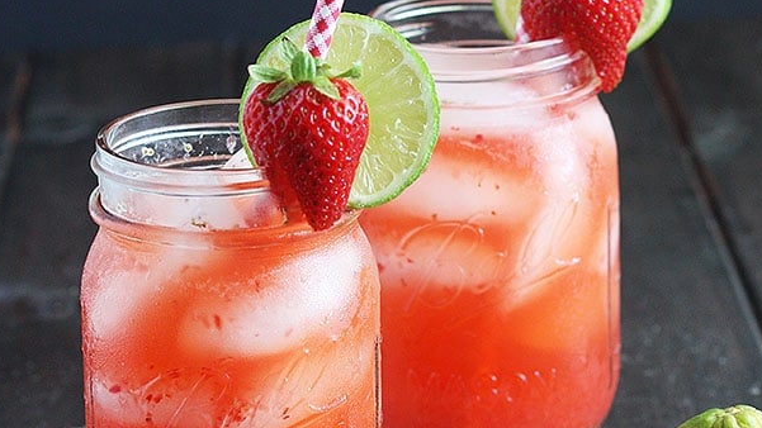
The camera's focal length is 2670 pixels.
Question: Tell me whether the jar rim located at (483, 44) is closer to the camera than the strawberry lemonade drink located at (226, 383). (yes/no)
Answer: no

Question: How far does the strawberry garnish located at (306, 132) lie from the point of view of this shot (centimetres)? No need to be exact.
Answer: 69

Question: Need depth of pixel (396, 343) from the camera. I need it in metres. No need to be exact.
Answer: 0.85

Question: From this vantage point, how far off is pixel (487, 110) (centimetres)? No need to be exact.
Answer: 83

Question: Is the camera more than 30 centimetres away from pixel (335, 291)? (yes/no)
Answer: yes

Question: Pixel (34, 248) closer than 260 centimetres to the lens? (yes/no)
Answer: yes

